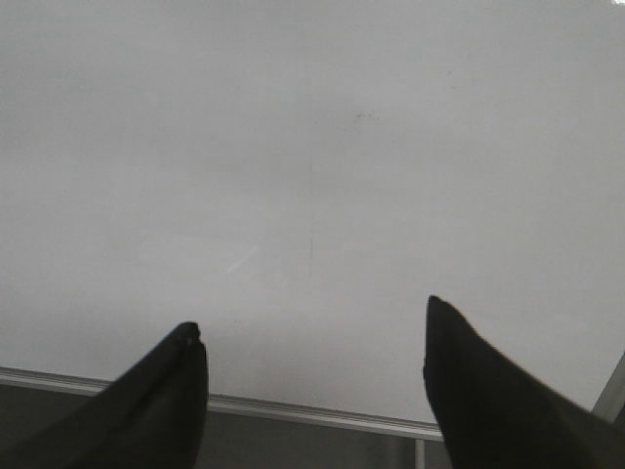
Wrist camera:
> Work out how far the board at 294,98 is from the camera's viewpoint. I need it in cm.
28.4cm
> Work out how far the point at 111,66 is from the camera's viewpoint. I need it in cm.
28.2cm
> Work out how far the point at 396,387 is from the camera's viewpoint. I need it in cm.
38.2cm
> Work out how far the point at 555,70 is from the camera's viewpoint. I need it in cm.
26.7cm
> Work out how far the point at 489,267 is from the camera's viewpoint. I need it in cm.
32.6cm
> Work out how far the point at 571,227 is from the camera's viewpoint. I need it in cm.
30.8cm
